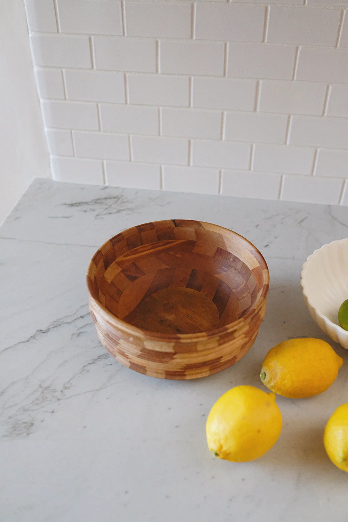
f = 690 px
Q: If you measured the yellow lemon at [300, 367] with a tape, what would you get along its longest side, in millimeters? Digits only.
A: 98
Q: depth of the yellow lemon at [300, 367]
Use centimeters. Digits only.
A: 80.0
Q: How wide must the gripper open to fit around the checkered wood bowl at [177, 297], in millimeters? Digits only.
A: 229
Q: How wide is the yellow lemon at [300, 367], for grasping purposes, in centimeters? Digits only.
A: 6.8
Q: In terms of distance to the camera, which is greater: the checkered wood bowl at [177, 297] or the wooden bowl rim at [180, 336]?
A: checkered wood bowl
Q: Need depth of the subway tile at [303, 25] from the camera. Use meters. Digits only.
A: 1.011
